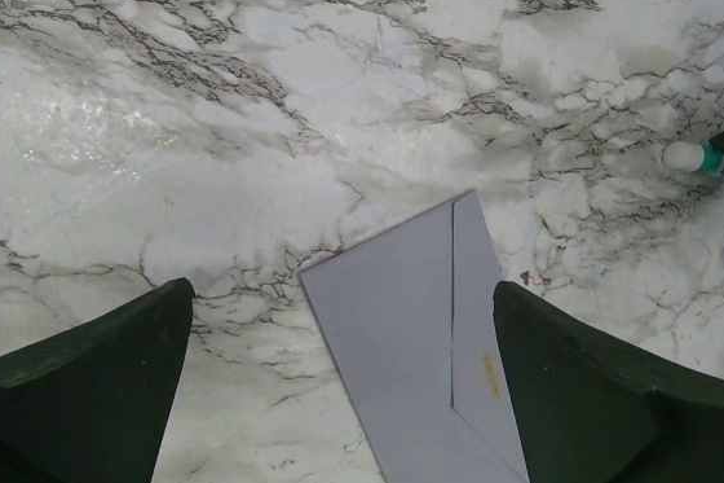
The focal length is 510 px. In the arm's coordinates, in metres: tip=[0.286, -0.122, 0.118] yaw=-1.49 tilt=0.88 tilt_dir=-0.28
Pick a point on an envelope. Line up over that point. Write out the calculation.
Envelope: pixel (402, 303)
Going straight down, the gripper lands at: (267, 254)
Offset right in the image ≈ 0.074 m
Offset up in the image ≈ -0.031 m
Image right, in the arm's axes = (cos(yaw), sin(yaw)) = (cos(-1.49), sin(-1.49)) = (0.081, -0.997)
Image up, in the arm's axes = (-sin(yaw), cos(yaw)) = (0.997, 0.081)
Move = offset right × image right + offset up × image up = 0.074 × (0.081, -0.997) + (-0.031) × (0.997, 0.081) = (-0.025, -0.076) m
Goal = tip + move = (0.286, -0.122) + (-0.025, -0.076) = (0.261, -0.198) m
Distance to move = √((-0.025)² + (-0.076)²) = 0.080 m
Lined up before moving (within 0.02 m)? 0.080 ≥ 0.02, so no
